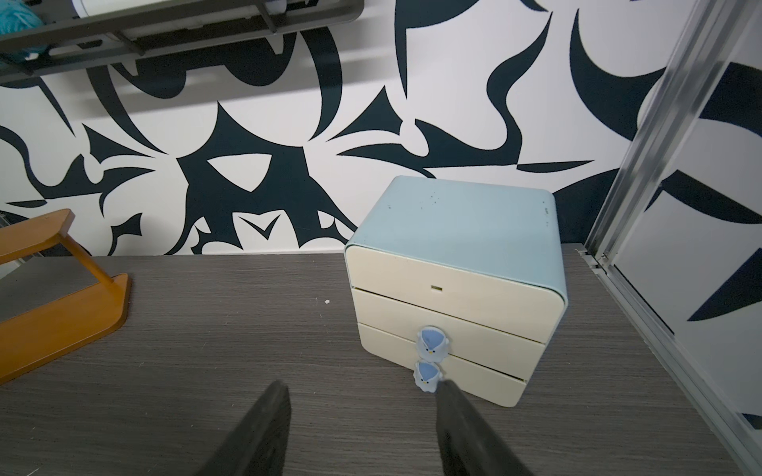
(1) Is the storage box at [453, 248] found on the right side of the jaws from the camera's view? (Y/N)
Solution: Y.
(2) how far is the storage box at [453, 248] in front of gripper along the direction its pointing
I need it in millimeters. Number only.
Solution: 131
